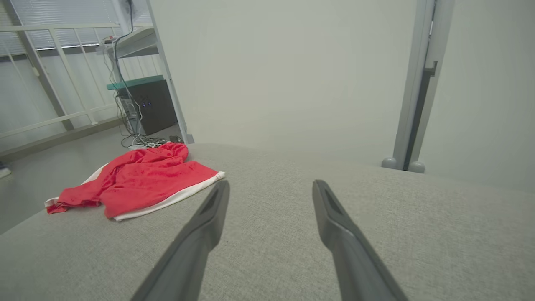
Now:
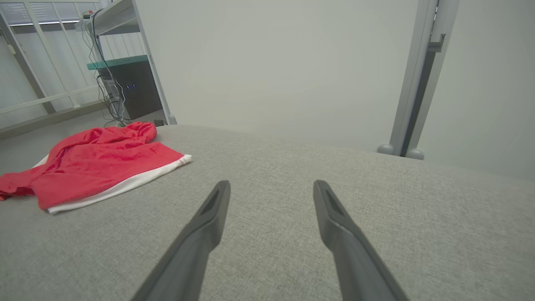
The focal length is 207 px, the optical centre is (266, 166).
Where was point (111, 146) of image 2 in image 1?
[155, 165]
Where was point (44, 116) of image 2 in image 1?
[64, 132]
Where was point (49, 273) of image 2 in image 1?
[131, 265]
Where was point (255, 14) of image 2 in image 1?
[268, 45]
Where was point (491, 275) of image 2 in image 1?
[464, 260]
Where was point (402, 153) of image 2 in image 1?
[405, 165]
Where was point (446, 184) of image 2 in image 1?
[436, 193]
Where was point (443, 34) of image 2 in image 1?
[435, 61]
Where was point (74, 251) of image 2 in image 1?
[146, 248]
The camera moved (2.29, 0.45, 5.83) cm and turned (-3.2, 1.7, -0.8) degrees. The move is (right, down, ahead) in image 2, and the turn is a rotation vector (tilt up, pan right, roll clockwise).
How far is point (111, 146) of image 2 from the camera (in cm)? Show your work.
In image 1: (155, 165)
Lens distortion: small
Without the rotation = (155, 165) rotated by (3.2, -1.7, 0.8) degrees = (147, 152)
Disparity in x = 147 - 111 = 36 px
Pixels from centre = 147 - 266 = -119 px
Depth = (focal length × move right - pixels from centre × move ahead) / disparity = (207 × 2.29 - (-119) × 5.83) / 36 = (474.03 - (-693.77)) / 36 = 1167.8 / 36 = 32.4 cm
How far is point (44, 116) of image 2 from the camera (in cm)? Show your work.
In image 1: (64, 132)
Lens distortion: too large to triangulate
Estimated depth ≈ 208.8 cm
